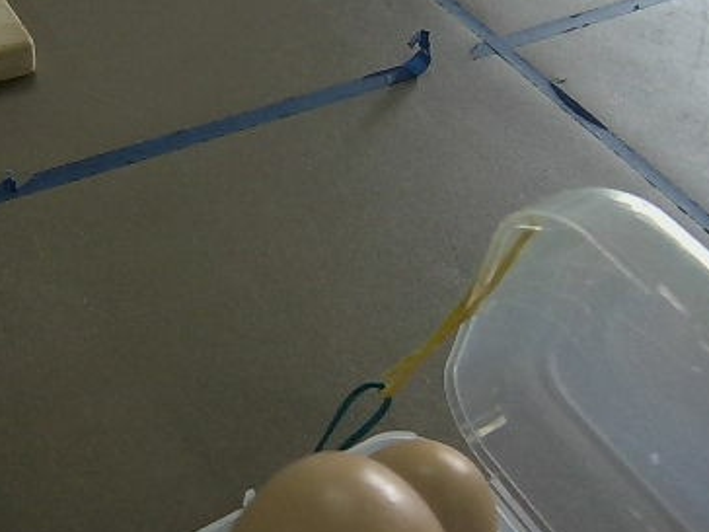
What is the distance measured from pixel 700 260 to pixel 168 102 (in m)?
0.268

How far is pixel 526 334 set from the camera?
0.244 meters

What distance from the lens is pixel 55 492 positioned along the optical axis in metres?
0.270

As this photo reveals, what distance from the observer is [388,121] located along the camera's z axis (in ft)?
1.395

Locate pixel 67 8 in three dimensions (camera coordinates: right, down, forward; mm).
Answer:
(-141, -127, 430)

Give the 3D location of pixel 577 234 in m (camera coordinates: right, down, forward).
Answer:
(0.049, -0.007, 0.205)

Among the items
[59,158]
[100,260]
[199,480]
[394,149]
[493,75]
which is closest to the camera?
[199,480]

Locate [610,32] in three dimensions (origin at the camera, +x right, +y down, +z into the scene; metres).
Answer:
(0.144, -0.133, 0.523)

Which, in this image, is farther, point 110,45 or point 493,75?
point 493,75

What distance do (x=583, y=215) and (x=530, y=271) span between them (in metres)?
0.027

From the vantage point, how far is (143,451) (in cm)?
28.6

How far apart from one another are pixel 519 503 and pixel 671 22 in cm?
35.3

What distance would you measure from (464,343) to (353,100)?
0.208 metres

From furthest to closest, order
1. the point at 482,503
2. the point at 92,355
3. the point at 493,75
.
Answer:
the point at 493,75 > the point at 92,355 > the point at 482,503

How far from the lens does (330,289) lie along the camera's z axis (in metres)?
0.348

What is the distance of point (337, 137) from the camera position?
40.9 centimetres

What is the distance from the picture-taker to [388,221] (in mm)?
381

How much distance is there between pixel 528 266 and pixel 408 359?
116 millimetres

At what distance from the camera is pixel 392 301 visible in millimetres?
352

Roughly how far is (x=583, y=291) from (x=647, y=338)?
0.057 feet

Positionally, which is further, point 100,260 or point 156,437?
point 100,260

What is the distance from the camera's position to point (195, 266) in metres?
0.341

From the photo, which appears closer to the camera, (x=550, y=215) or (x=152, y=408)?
(x=550, y=215)
